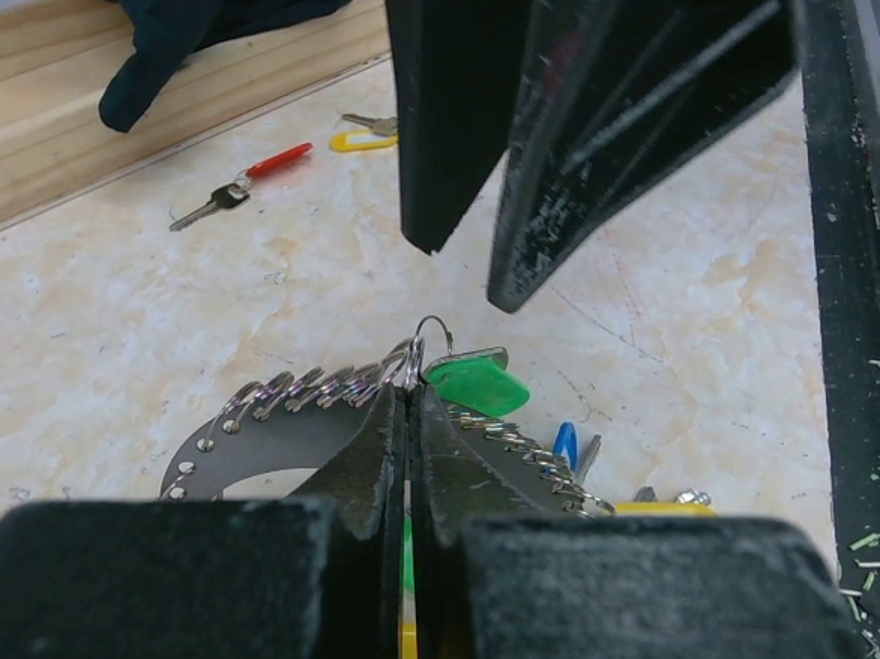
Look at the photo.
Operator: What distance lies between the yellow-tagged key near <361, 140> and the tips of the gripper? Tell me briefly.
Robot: approx 29.6 centimetres
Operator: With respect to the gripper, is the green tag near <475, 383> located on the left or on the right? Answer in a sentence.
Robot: Pretty sure it's right.
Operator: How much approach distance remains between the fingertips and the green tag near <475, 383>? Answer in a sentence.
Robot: The green tag near <475, 383> is 1.3 centimetres ahead.
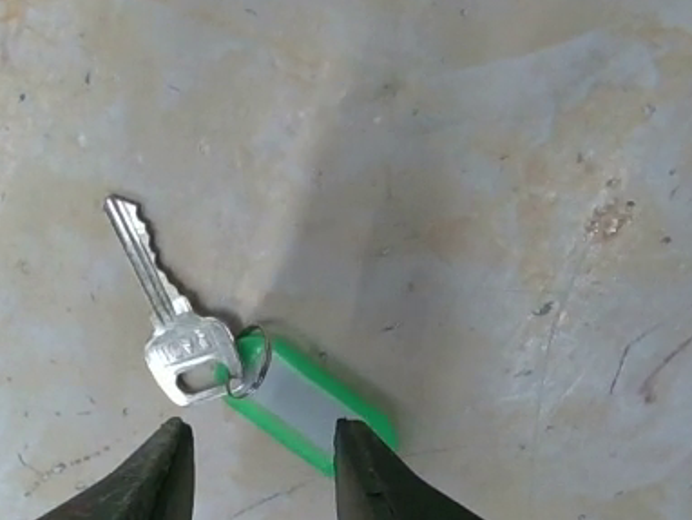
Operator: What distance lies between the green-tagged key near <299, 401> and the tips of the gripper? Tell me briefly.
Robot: approx 2.3 centimetres
